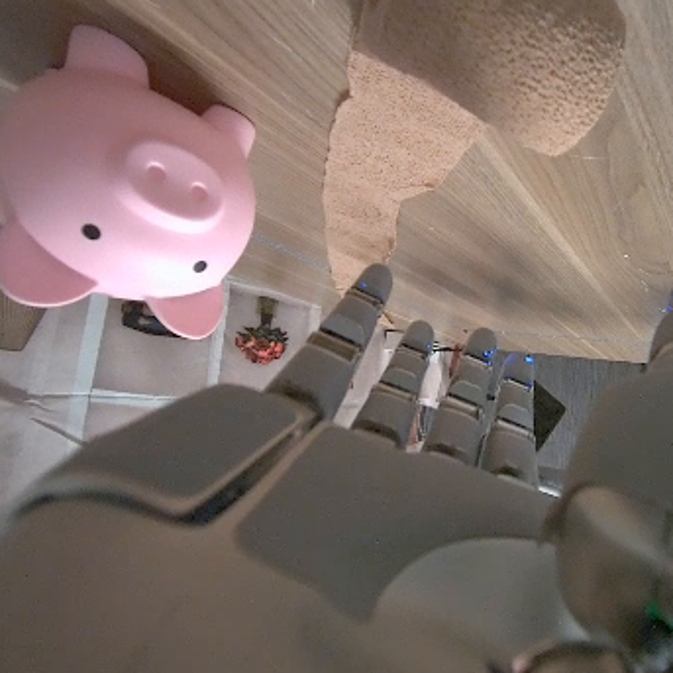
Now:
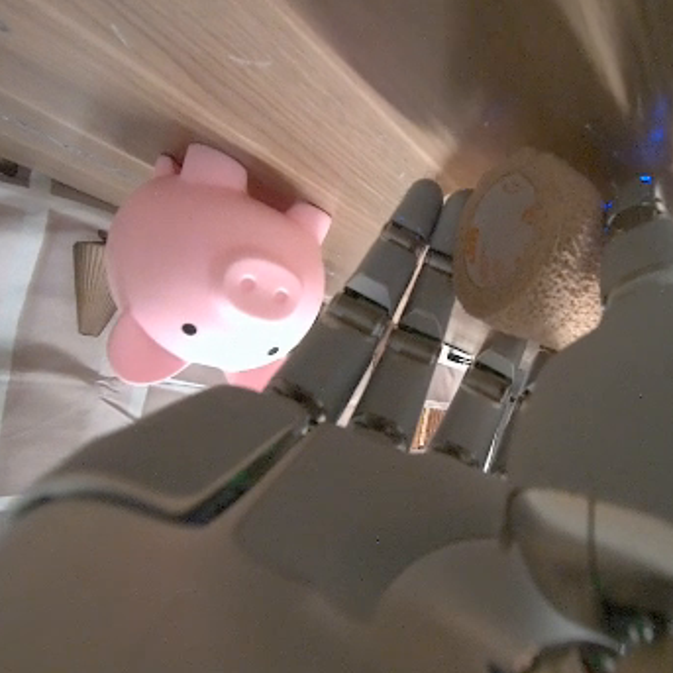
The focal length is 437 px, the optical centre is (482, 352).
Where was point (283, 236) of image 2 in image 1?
[196, 129]
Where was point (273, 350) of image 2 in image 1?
[200, 265]
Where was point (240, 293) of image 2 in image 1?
[148, 183]
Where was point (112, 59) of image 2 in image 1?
out of view
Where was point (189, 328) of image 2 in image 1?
[91, 231]
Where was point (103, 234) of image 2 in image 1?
hidden
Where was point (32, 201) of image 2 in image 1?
out of view
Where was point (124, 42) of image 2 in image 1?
out of view
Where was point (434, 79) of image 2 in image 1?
out of view
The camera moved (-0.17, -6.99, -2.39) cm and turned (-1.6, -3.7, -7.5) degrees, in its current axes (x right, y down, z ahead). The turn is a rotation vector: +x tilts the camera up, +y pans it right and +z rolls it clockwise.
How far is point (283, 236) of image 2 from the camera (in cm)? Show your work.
In image 1: (196, 129)
Lens distortion: small, but non-square pixels can throw off triangulation
Depth ≈ 26.4 cm
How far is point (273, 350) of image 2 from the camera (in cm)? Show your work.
In image 1: (200, 265)
Lens distortion: small, but non-square pixels can throw off triangulation
Depth ≈ 27.8 cm
